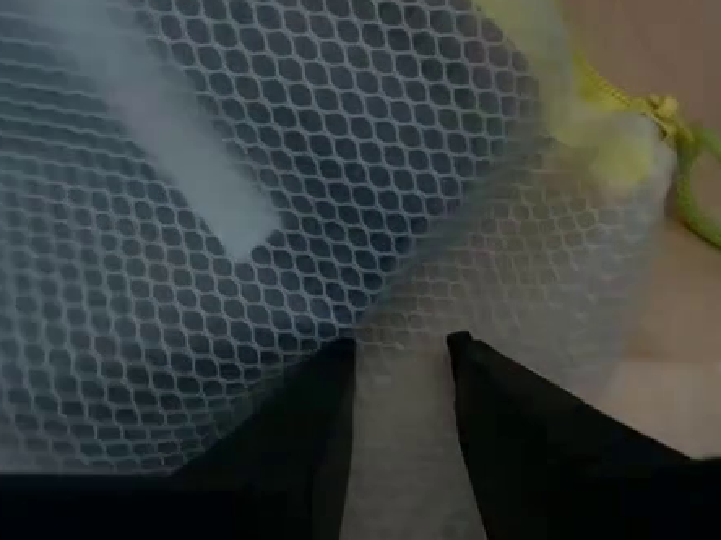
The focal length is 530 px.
* **shallower of the point at (252, 425) and the point at (372, 510):** the point at (252, 425)
* **the point at (130, 328) → the point at (99, 459) length:** 28 mm
* **distance from the point at (604, 180) to the point at (520, 514):** 77 mm
* **true distance the point at (252, 425) to the point at (372, 510):** 44 mm
* **less depth (the point at (99, 459) vs the point at (520, 514)):** the point at (520, 514)
* **range to the point at (604, 180):** 117 mm
* **lens-to-point at (130, 328) distance:** 99 mm
* **the point at (436, 291) depth from viewpoint:** 114 mm
